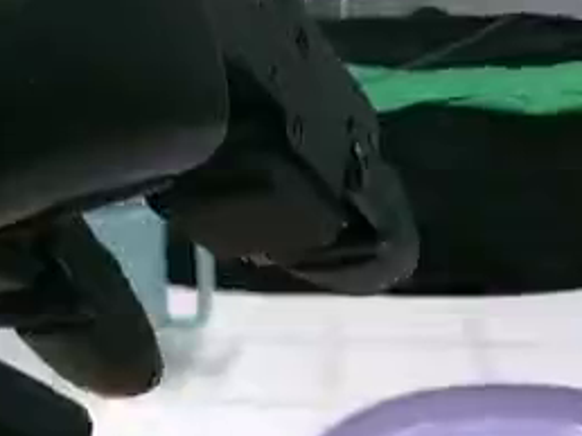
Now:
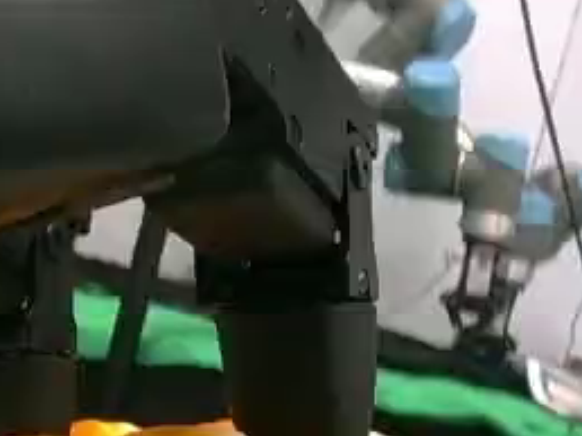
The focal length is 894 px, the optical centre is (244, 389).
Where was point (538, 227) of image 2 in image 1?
out of view
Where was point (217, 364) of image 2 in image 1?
hidden
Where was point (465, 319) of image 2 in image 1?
out of view
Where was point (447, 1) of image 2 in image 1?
out of view
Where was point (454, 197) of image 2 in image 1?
out of view
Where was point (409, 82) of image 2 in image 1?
out of view
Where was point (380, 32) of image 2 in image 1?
out of view
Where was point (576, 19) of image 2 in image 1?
out of view
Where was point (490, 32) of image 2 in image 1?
out of view
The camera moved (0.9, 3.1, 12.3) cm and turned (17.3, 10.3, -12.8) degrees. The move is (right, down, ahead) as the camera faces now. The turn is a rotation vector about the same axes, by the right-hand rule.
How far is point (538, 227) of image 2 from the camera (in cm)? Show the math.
In image 1: out of view, so can't triangulate
Estimated depth ≈ 123.8 cm
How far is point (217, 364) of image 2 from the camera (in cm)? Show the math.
In image 1: hidden, so can't triangulate
Estimated depth ≈ 84.0 cm
